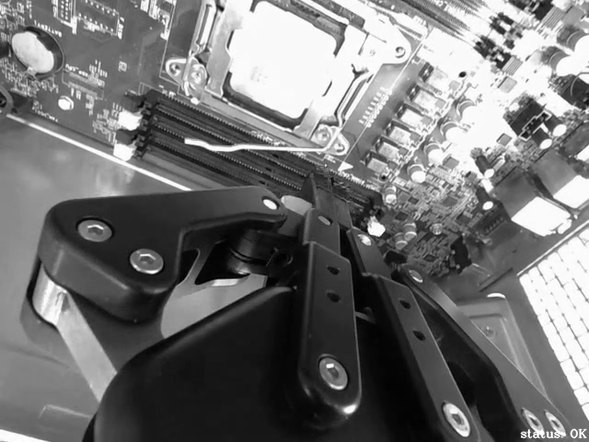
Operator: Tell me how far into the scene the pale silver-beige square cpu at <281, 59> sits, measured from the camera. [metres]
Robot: 0.167 m
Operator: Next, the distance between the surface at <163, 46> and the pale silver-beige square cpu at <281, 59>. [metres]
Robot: 0.059 m
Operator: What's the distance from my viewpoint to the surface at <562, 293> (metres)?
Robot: 0.173 m
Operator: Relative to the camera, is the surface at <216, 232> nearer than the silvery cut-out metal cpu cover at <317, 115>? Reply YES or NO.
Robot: YES
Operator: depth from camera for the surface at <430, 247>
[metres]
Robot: 0.242 m
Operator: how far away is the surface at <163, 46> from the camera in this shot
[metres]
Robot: 0.176 m
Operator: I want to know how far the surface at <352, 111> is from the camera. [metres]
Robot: 0.188 m
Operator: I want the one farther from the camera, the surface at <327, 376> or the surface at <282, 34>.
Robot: The surface at <282, 34>
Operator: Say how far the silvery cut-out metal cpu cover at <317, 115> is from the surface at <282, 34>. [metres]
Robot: 0.041 m
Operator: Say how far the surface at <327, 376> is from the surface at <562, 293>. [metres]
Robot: 0.167 m
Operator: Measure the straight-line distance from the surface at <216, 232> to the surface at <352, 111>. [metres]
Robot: 0.121 m
